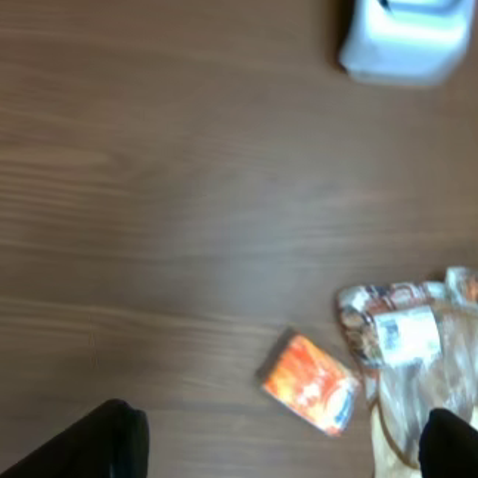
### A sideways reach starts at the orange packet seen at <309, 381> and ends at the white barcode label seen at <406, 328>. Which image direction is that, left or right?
right

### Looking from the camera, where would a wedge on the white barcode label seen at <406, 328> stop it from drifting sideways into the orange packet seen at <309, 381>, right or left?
left

